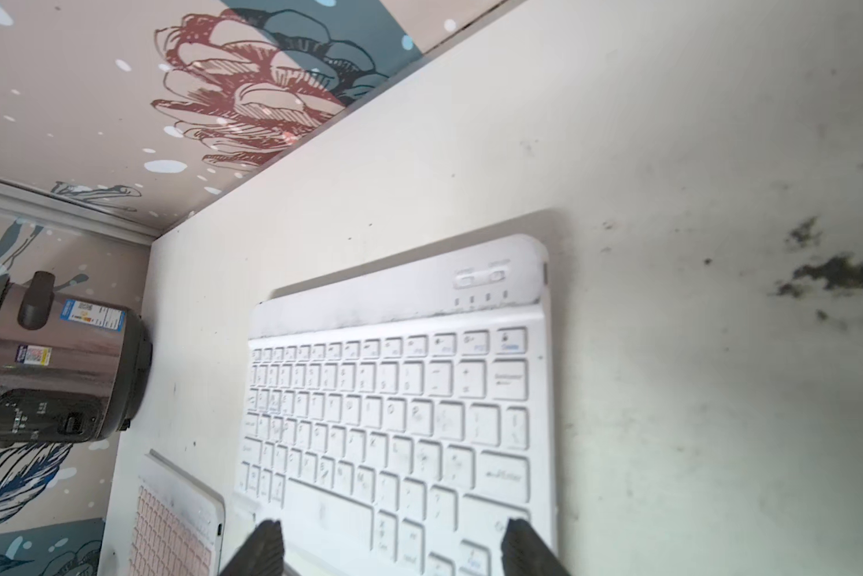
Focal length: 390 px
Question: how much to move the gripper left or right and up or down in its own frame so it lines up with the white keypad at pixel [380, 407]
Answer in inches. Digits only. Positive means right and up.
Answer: -0.3, -1.6

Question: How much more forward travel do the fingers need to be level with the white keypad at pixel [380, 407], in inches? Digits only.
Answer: 3.9

